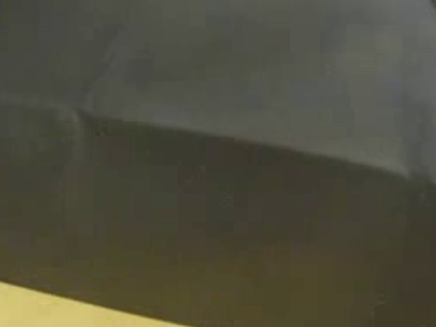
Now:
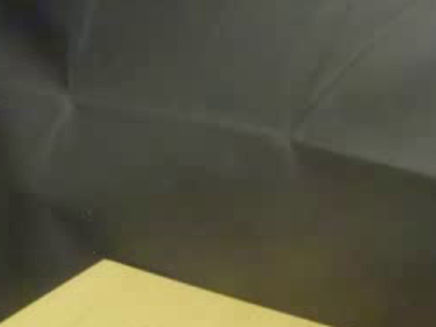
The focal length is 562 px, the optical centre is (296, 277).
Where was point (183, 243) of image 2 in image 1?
out of view
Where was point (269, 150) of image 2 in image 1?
[64, 125]
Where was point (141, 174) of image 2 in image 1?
out of view
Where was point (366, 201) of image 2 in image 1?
[168, 173]
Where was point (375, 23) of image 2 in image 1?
out of view
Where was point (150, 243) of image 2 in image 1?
out of view
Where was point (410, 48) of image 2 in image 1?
[211, 1]
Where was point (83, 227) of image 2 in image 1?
out of view
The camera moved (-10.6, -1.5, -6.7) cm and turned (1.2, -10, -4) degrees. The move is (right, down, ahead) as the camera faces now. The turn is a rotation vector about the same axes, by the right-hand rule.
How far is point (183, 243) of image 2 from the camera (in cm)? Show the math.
Same point in image 1: out of view, so can't triangulate
Estimated depth: about 70.8 cm
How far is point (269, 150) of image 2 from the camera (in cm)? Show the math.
Same point in image 1: (64, 125)
Lens distortion: too large to triangulate
Estimated depth: about 65.5 cm
